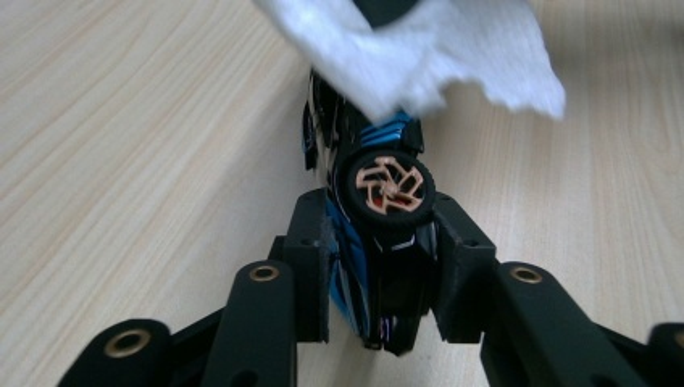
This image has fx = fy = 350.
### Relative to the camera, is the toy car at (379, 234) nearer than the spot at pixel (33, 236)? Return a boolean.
True

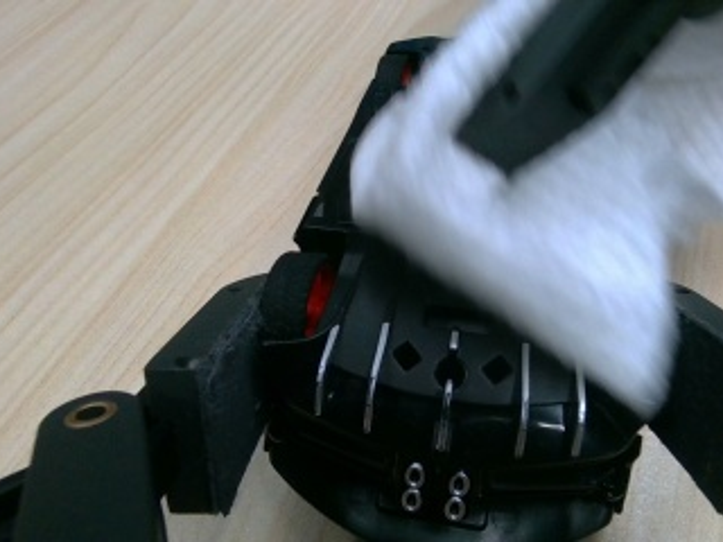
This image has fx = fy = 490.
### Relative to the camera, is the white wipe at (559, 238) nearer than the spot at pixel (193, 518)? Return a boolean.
True

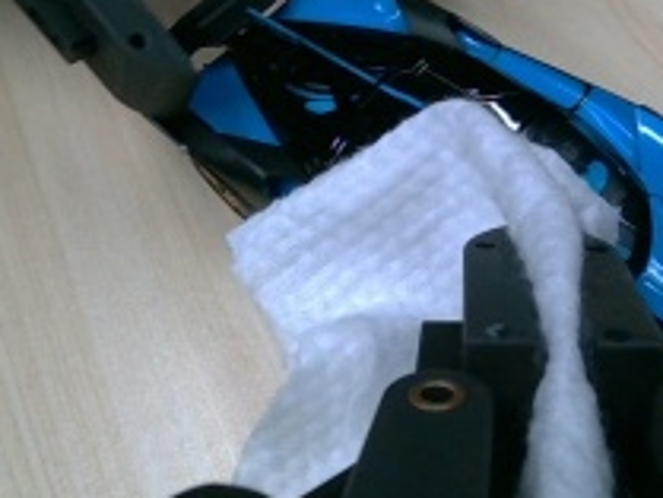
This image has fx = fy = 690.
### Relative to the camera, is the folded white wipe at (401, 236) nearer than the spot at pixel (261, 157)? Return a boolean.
True

